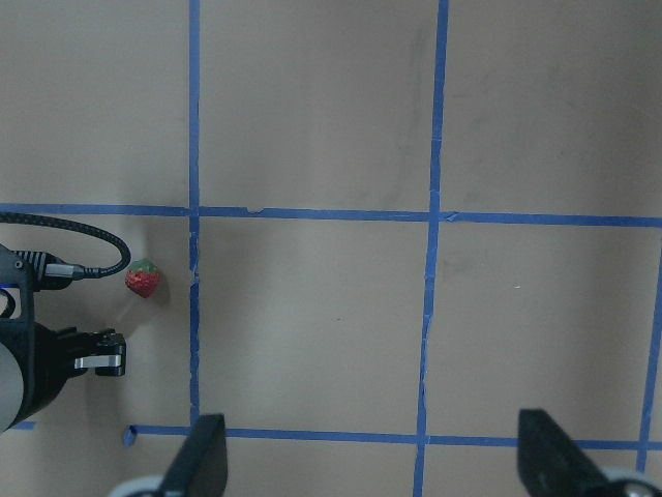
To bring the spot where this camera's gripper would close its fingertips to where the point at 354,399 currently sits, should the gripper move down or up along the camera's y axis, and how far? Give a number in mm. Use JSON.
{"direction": "down", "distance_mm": 99}

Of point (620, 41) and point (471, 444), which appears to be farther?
point (471, 444)

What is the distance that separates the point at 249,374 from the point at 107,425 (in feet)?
0.547

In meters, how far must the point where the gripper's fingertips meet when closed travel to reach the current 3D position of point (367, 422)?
0.372

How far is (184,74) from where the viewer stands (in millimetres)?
470

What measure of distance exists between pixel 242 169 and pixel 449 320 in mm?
260

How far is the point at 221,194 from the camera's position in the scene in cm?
48.4

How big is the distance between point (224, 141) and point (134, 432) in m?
0.325

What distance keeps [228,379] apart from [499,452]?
11.75 inches

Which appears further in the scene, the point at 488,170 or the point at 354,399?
the point at 354,399

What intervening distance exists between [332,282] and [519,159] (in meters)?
0.222

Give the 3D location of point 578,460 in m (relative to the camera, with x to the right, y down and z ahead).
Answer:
(0.059, 0.050, 0.114)

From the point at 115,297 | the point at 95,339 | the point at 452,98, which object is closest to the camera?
the point at 95,339

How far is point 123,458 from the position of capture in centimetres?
52.1

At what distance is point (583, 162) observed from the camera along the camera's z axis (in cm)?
47.2

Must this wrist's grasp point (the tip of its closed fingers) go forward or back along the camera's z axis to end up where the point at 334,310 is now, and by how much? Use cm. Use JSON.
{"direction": "forward", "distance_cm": 33.5}

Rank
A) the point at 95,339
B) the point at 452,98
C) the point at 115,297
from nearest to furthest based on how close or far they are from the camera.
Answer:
the point at 95,339 < the point at 452,98 < the point at 115,297

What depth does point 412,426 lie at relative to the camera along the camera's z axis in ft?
1.671

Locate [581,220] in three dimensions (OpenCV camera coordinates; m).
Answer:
(0.249, -0.030, 0.479)

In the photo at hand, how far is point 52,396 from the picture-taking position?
35.7 cm

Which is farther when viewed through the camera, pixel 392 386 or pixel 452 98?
pixel 392 386

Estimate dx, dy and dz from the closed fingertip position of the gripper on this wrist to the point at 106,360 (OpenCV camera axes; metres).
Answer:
(-0.209, 0.038, 0.256)

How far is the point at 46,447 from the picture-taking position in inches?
20.56

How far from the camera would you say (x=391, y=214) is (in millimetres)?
483

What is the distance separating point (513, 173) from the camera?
1.557 ft

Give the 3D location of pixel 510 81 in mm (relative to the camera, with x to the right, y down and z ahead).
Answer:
(172, -163, 464)
